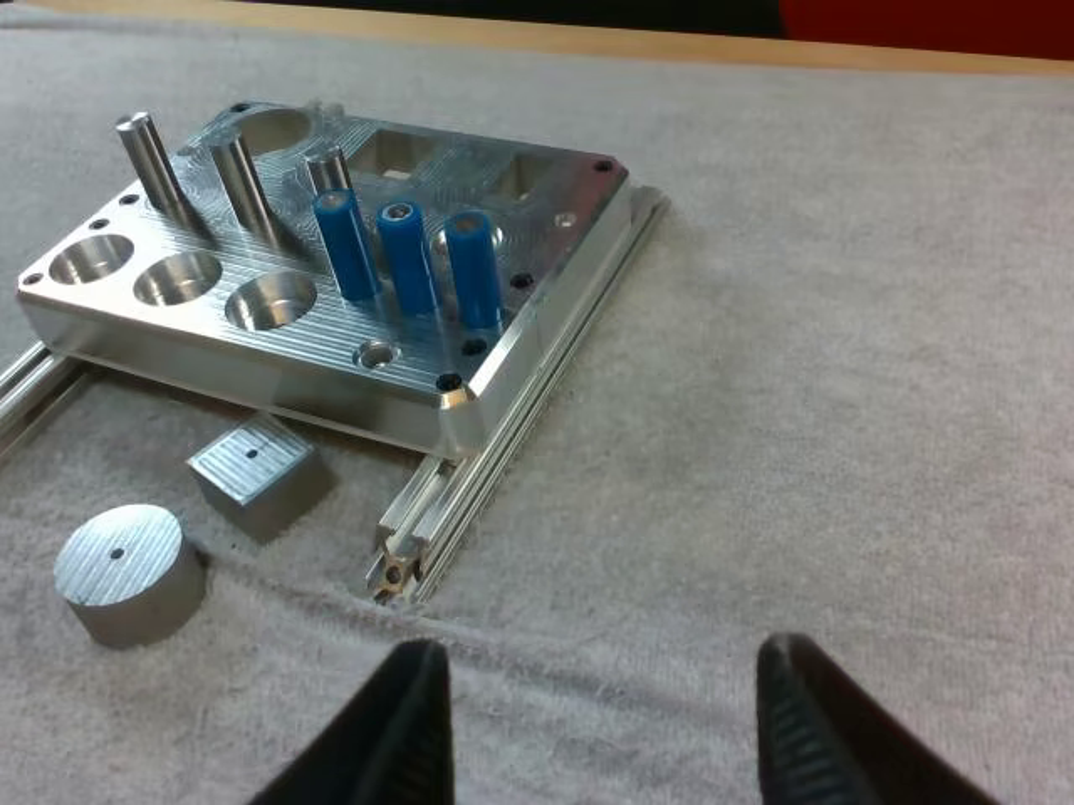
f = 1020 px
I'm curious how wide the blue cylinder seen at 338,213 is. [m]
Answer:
Probably around 0.017 meters.
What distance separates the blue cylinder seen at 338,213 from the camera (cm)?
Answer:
Roughly 41.4 centimeters from the viewpoint.
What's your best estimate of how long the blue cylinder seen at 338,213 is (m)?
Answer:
Approximately 0.051 meters.
